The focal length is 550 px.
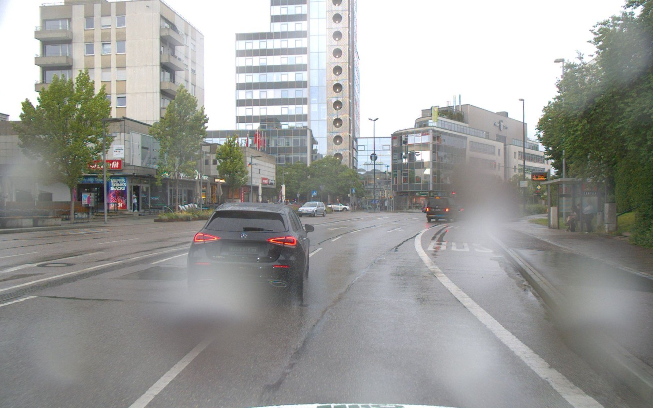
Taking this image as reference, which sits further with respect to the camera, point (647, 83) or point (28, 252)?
point (647, 83)

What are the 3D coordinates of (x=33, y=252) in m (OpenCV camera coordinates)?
(-7.86, 1.29, 14.46)

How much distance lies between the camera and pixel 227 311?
7336mm

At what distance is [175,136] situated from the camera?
48220 mm

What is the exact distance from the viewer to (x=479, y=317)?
7.43 meters

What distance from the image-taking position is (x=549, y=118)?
19824 millimetres

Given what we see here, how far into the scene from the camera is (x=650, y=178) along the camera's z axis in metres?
17.9

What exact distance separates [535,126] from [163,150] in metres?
34.9

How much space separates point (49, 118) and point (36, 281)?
25849 mm

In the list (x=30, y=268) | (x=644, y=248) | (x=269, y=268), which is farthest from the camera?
(x=644, y=248)

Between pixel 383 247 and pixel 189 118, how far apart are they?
34.8 m

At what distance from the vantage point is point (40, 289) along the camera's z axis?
28.3 ft

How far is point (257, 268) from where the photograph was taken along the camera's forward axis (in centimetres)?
732

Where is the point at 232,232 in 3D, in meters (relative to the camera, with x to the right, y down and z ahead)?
(-1.34, 0.40, 7.43)

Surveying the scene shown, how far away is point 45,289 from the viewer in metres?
8.64

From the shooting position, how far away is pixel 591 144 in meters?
19.1

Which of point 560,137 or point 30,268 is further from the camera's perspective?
point 560,137

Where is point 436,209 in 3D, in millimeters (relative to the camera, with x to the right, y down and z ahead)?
(8381, 715, 44114)

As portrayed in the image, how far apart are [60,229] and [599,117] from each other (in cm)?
2381

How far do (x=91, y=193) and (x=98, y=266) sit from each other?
3340 cm

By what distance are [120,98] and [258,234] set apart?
6321cm

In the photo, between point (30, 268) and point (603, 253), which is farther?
point (603, 253)

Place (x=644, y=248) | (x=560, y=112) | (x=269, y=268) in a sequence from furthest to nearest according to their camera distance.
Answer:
1. (x=560, y=112)
2. (x=644, y=248)
3. (x=269, y=268)
